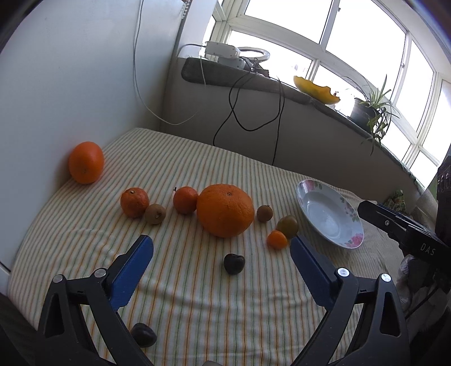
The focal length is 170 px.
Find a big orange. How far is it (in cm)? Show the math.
Position in the image: (225, 210)
Edge pixels: (196, 211), (254, 211)
Span in pixels = 254 - 196 = 58 px
Physical span ≈ 7.1 cm
Depth = focal length × physical span / span in pixels = 170 × 7.1 / 58 = 20.8 cm
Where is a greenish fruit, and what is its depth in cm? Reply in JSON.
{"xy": [287, 226], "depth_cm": 23.5}
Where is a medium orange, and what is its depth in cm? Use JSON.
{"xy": [86, 162], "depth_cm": 19.2}
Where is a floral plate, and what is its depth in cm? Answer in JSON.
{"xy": [330, 214], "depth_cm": 31.1}
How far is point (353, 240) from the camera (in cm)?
24.0
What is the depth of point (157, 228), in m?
0.201
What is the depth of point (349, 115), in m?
0.566
